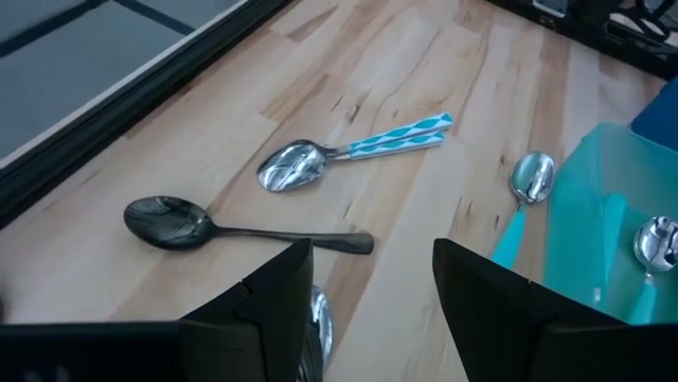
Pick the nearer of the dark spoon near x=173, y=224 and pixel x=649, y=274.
dark spoon near x=173, y=224
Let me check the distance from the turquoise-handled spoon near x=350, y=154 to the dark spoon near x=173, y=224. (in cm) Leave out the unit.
15.2
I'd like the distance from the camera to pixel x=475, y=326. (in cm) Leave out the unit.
7.9
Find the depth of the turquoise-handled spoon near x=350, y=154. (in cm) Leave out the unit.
30.3
